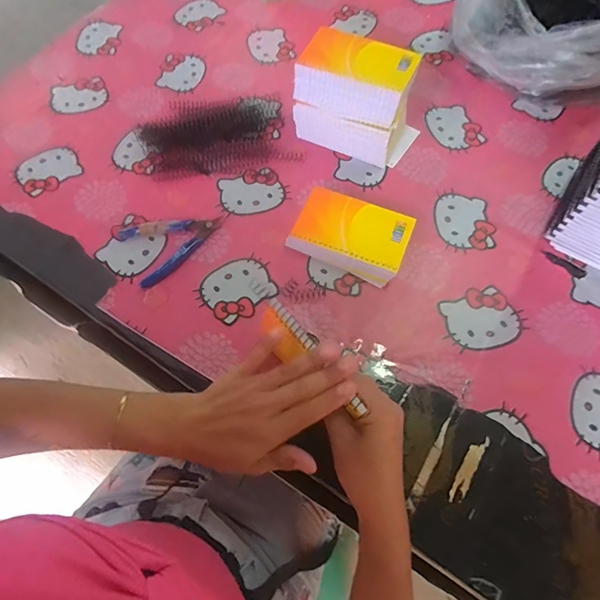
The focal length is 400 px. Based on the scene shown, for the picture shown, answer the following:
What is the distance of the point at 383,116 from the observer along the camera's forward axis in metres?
0.482

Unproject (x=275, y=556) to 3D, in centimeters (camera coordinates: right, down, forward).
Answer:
(-2.8, 29.6, 45.9)

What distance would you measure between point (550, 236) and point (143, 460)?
63.4cm

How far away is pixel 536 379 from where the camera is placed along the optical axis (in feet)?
1.375

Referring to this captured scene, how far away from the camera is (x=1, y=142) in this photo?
556 mm

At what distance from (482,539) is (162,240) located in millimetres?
461

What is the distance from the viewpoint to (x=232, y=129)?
0.560 m

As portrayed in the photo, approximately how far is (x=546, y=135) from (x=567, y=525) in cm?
49.4

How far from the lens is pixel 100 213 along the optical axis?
1.665ft

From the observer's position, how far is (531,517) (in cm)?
36.8

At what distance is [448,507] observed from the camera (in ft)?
1.222

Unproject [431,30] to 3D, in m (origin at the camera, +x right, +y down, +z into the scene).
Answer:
(0.221, -0.454, 0.670)

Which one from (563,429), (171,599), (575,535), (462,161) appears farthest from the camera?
(462,161)

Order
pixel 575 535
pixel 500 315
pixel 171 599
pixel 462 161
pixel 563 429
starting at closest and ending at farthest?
pixel 171 599 < pixel 575 535 < pixel 563 429 < pixel 500 315 < pixel 462 161

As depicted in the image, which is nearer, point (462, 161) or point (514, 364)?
point (514, 364)

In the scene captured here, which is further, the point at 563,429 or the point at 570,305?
the point at 570,305

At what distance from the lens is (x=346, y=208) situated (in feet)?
1.580

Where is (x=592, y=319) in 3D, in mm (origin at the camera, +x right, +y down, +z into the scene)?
(329, 22, 447)

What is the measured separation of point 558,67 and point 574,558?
1.801 feet

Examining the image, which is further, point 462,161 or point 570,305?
point 462,161

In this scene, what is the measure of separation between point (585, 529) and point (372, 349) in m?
0.250

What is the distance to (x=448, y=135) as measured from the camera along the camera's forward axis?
1.847ft

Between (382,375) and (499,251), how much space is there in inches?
8.57
